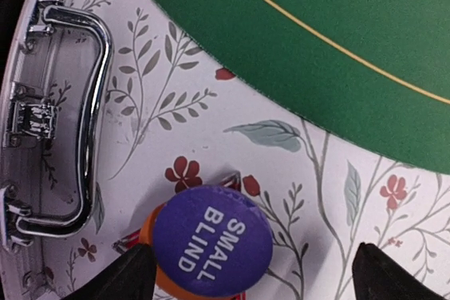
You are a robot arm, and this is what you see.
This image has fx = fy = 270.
Lining my fingers up with the orange disc at <148, 239> takes a sideways move of 4.2 centimetres left.
The sideways and vertical offset from the gripper's axis to the case handle is 7.3 centimetres left and 4.4 centimetres up.
Taken left-right from the claw, the purple small blind disc at <211, 242> is located 1.5 centimetres left.
Depth-wise, along the approach, the case handle lies in front of the fingers by 3.2 centimetres.
